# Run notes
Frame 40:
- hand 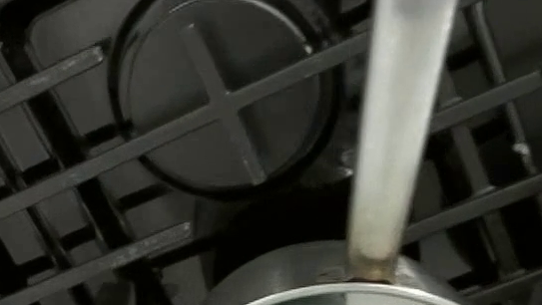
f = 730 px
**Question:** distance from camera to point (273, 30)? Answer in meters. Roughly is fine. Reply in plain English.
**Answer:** 0.39m from the camera.

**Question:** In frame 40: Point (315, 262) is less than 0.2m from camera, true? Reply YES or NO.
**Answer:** NO

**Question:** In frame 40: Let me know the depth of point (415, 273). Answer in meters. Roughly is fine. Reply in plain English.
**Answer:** 0.33m from the camera.

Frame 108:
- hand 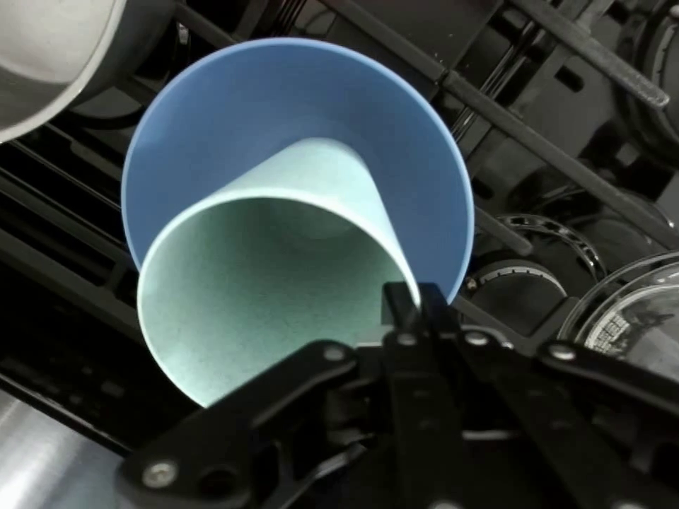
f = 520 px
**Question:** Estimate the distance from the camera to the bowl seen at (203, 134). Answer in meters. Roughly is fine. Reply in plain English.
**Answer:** Close to 0.27m.

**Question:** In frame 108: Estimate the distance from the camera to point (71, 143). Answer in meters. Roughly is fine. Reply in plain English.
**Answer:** 0.32m, roughly.

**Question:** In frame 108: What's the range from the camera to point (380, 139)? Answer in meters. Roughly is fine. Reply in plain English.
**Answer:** Somewhere near 0.28m.

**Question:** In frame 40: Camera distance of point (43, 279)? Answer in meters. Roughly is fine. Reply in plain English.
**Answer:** Maybe 0.39m.

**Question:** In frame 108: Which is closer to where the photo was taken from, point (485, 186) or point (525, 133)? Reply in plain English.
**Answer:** The closer one is point (525, 133).

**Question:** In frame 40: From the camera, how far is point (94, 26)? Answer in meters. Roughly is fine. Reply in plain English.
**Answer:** I'd say 0.40m.

